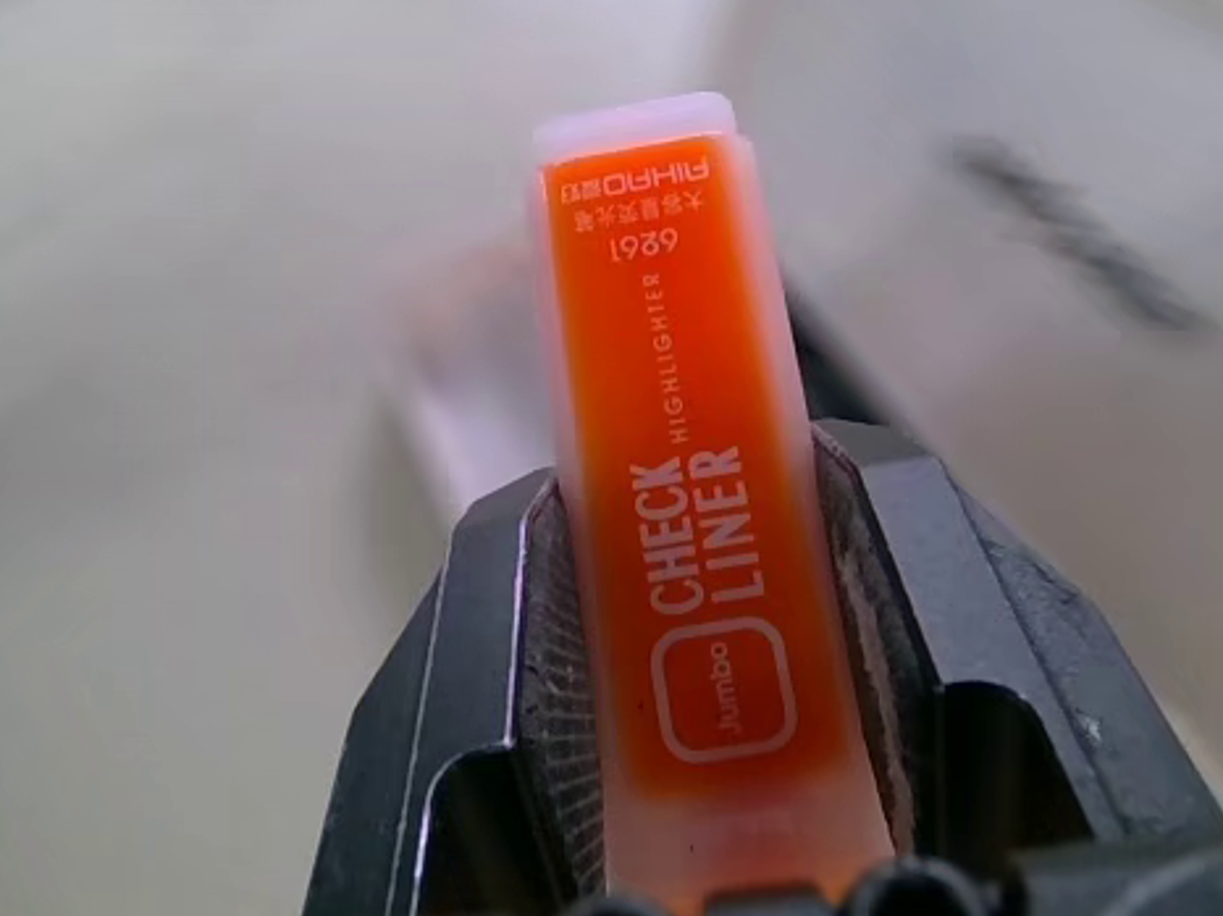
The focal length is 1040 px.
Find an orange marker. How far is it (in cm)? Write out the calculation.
Position in the image: (736, 772)
Endpoints: (573, 533), (815, 485)
Apparent size = sqrt((815 - 573)**2 + (533 - 485)**2) = 247 px
Actual size ~ 2.3 cm
Depth = focal length * actual size / apparent size = 1040 * 2.3 / 247 = 9.7 cm
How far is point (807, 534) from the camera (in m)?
0.093
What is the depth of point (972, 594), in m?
0.068
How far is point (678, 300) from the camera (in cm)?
10.0
